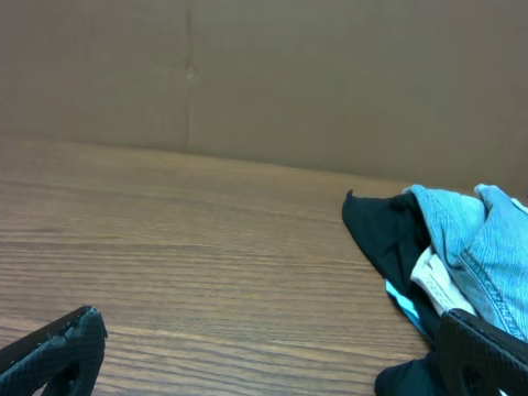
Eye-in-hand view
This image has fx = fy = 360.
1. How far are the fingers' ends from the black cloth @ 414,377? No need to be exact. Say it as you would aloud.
two hundred twenty-two millimetres
